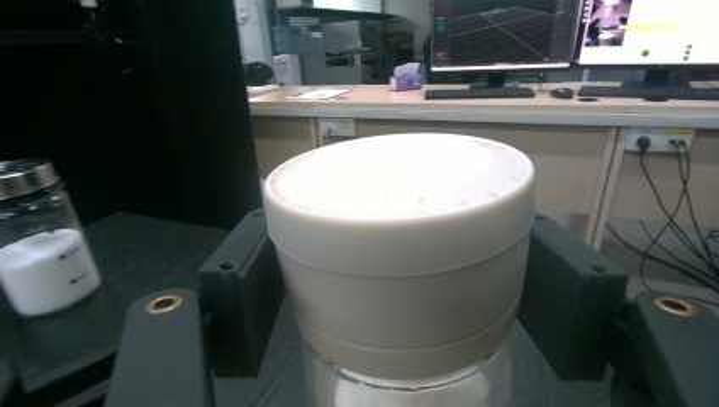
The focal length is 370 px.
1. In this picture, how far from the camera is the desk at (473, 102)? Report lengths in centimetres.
139.9cm.
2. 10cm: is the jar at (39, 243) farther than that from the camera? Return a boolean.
True
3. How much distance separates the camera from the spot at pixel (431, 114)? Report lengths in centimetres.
144.2cm.
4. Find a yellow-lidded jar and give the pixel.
There isn't a yellow-lidded jar in this view.
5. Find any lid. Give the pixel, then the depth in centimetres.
(399, 246), 6.0cm
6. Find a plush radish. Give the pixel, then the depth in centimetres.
I don't see a plush radish.
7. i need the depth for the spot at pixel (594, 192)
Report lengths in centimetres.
132.3cm.
